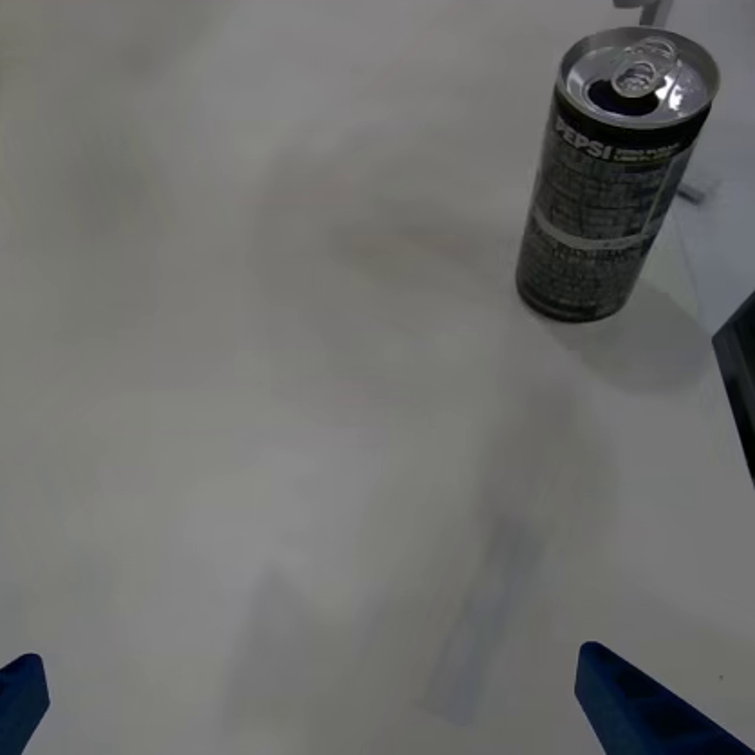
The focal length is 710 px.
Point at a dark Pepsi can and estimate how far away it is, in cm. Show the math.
Pixel: (613, 179)
Opposite edges: (542, 147), (673, 200)
Size in pixels = √((673 - 542)² + (200 - 147)²) = 141 px
Real size ≈ 5.2 cm
Depth = focal length × real size / size in pixels = 710 × 5.2 / 141 = 26.2 cm
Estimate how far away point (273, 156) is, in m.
0.39
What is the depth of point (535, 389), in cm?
30.4
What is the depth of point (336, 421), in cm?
30.7
